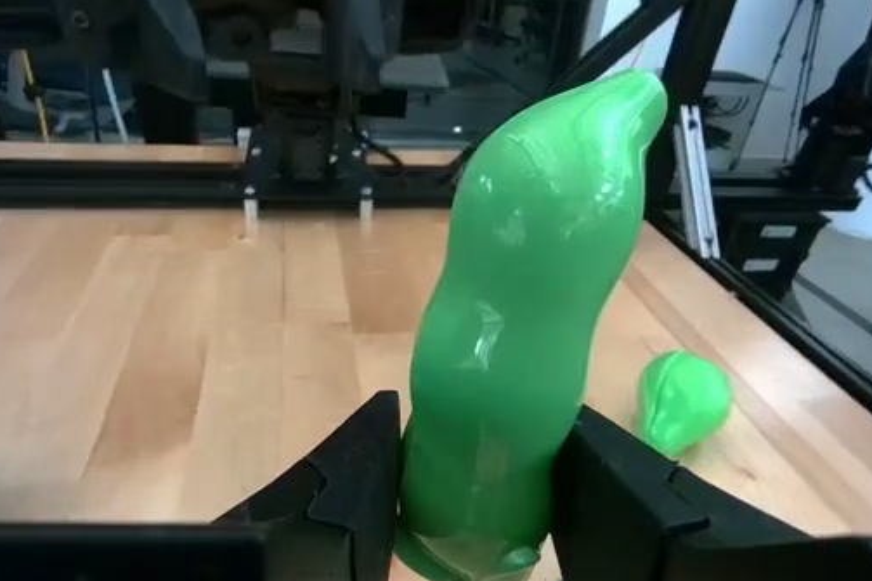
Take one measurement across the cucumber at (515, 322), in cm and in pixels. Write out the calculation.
Actual size: about 2.5 cm
Edge pixels: (430, 299), (592, 343)
Apparent size = sqrt((592 - 430)^2 + (343 - 299)^2) = 168 px
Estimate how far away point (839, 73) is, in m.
0.594
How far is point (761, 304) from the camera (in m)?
0.457
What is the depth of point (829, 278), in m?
2.435
